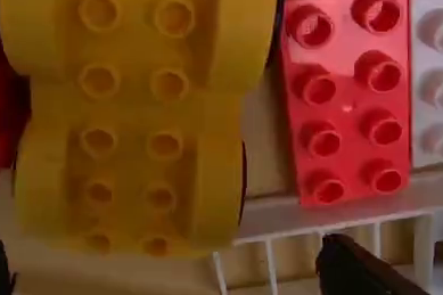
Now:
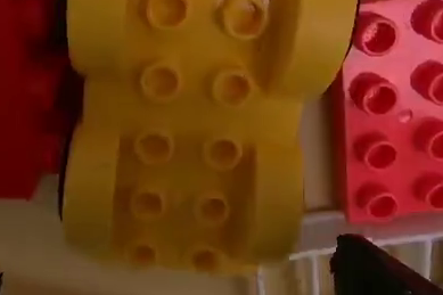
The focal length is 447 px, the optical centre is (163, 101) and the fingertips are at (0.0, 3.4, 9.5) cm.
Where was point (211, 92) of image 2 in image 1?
[148, 89]
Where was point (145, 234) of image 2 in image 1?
[97, 223]
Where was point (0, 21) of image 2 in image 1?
out of view
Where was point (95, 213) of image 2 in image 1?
[47, 205]
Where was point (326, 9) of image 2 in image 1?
[245, 9]
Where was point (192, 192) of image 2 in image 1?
[139, 183]
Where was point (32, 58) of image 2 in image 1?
out of view
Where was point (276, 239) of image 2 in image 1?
[218, 226]
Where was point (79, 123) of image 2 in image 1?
[28, 120]
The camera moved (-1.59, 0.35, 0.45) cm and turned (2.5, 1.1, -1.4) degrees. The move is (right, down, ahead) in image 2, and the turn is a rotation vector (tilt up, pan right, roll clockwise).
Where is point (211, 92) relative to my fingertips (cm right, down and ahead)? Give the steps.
Same point in image 1: (148, 89)
Lens distortion: small
Corrected for the turn = (148, 89) rotated by (-2.5, -1.1, 1.4) degrees = (139, 108)
Parallax in x = 139 - 211 = -72 px
Pixels from centre = 139 - 163 = -24 px
Depth = (focal length · move right - pixels from centre · move ahead) / parallax = (447 · (-1.59) - (-24) · 0.45) / (-72) = (-710.73 - (-10.8)) / (-72) = -699.93 / (-72) = 9.7 cm
Right of the camera = (x - centre x) · depth / focal length = (211 - 163) · 9.7 / 447 = 1.0 cm
Down from the camera = (y - centre y) · depth / focal length = (92 - 101) · 9.7 / 447 = -0.2 cm
Offset = (right, down, depth) - fingertips = (1.0, -0.2, 9.7) - (0.0, 3.4, 9.5) = (1.0, -3.6, 0.2) cm
Between the fingers? no
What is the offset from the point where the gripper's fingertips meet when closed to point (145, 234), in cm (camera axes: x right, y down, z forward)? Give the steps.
Same point in image 1: (97, 223)
Lens distortion: small
Corrected for the turn = (97, 223) rotated by (-2.5, -1.1, 1.4) degrees = (84, 243)
Parallax in x = 84 - 145 = -61 px
Pixels from centre = 84 - 163 = -79 px
Depth = (focal length · move right - pixels from centre · move ahead) / parallax = (447 · (-1.59) - (-79) · 0.45) / (-61) = (-710.73 - (-35.55)) / (-61) = -675.18 / (-61) = 11.1 cm
Right of the camera = (x - centre x) · depth / focal length = (145 - 163) · 11.1 / 447 = -0.4 cm
Down from the camera = (y - centre y) · depth / focal length = (234 - 101) · 11.1 / 447 = 3.3 cm
Offset = (right, down, depth) - fingertips = (-0.4, 3.3, 11.1) - (0.0, 3.4, 9.5) = (-0.4, -0.1, 1.6) cm
Between the fingers? no
